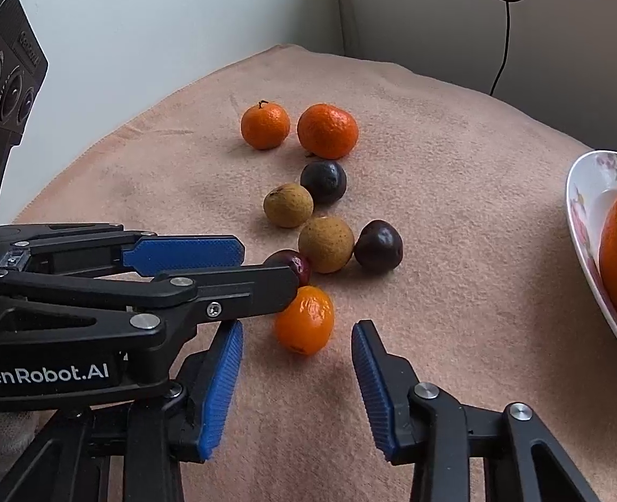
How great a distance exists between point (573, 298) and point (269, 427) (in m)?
0.160

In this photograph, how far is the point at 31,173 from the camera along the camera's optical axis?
0.749ft

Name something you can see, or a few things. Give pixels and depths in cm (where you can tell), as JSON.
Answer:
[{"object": "plate", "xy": [583, 206]}, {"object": "pink-covered tabletop", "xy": [452, 238], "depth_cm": 16.4}, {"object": "small orange kumquat", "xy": [303, 319], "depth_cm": 12.6}]

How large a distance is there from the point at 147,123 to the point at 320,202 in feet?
0.739

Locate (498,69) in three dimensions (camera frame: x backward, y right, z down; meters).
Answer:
(-0.321, 0.246, -0.227)

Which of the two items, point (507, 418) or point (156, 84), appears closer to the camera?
point (507, 418)

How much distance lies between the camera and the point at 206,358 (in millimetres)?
91

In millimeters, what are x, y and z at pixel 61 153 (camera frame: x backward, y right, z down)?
(-247, -243, -96)

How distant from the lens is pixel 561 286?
13.5 cm

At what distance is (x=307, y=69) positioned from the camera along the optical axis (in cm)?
31.8

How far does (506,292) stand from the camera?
14.0 cm

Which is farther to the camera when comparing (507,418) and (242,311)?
(242,311)

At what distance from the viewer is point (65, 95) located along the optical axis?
0.221m

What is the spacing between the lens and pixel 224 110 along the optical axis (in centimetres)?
28.4

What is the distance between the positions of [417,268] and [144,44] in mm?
325

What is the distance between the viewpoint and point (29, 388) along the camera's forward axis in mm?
44

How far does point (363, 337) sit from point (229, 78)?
1.093 ft

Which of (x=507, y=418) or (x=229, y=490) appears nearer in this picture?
(x=507, y=418)
